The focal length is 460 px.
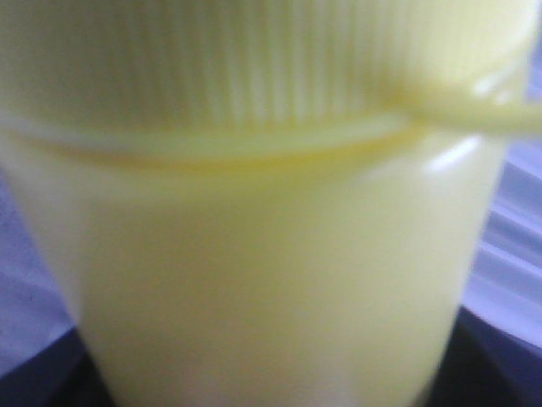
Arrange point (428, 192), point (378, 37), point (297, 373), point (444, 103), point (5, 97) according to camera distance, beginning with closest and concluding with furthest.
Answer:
point (297, 373)
point (5, 97)
point (378, 37)
point (444, 103)
point (428, 192)

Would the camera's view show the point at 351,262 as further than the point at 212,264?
No

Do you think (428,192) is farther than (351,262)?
Yes

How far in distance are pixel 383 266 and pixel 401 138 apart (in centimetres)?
7.9

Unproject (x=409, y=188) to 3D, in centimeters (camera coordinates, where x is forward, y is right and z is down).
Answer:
(10.6, 3.1, -0.3)

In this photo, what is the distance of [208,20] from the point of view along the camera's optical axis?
0.098 meters

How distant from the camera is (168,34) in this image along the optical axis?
9.8 cm

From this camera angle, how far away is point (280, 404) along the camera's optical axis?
0.090 metres

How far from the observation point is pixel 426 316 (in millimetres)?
87

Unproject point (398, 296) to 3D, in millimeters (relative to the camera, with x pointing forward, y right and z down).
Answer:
(84, 23, 16)

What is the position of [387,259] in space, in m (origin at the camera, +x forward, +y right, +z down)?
(0.085, 0.021, 0.010)

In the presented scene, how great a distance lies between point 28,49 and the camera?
0.369ft

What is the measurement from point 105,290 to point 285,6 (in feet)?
0.250

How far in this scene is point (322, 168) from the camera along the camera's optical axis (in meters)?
0.126

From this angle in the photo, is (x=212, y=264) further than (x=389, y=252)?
Yes

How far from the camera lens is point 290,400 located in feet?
0.285

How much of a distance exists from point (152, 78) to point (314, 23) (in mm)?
44

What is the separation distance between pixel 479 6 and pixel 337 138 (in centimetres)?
7.0

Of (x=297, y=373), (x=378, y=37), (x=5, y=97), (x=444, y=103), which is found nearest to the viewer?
(x=297, y=373)

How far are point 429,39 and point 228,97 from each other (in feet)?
0.236

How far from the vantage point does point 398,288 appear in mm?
84

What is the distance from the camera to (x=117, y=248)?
122 millimetres
